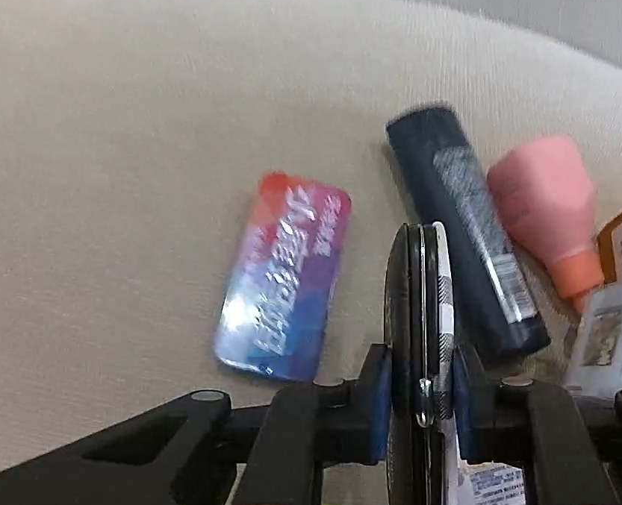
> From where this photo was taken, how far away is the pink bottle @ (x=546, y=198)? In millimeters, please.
212 millimeters from the camera.
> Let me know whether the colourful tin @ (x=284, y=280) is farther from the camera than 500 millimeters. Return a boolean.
false
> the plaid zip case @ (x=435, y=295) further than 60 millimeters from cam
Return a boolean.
true
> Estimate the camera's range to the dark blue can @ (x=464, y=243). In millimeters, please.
Its depth is about 212 millimeters.
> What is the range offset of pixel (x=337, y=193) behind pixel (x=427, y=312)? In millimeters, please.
Estimated 100 millimeters.
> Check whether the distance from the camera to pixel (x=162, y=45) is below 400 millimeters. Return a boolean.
true
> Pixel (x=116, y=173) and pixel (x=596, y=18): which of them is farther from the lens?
That's pixel (x=596, y=18).
